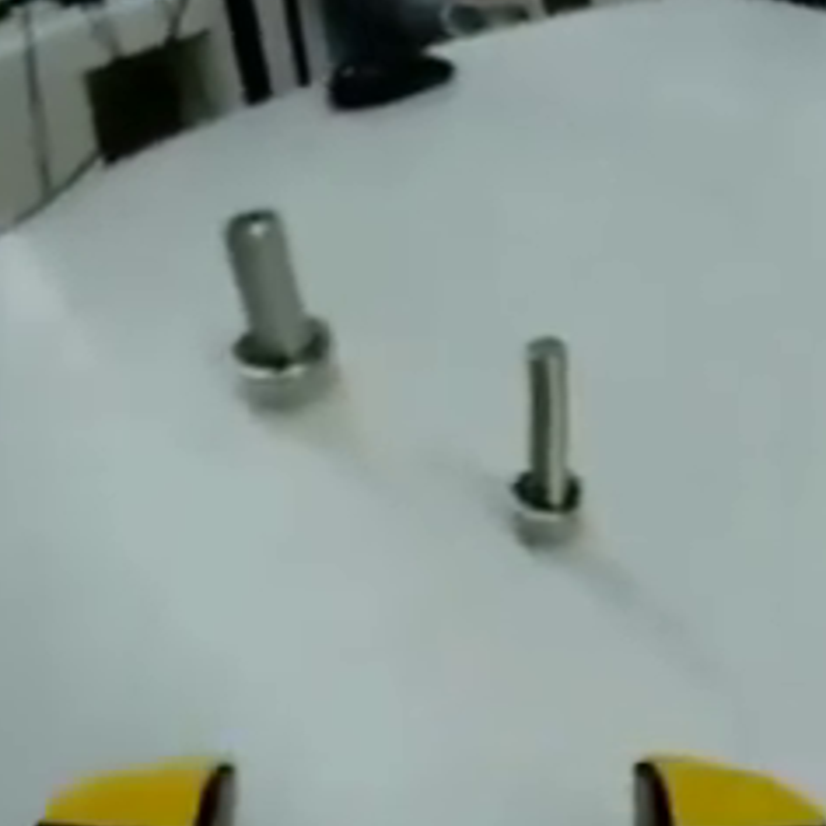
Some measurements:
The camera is 160 millimeters above the tabletop.
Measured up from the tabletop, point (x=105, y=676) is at 0 millimeters.
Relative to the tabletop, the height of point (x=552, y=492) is 18 millimeters.
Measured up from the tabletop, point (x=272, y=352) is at 20 millimeters.
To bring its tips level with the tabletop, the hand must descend 30 millimeters.
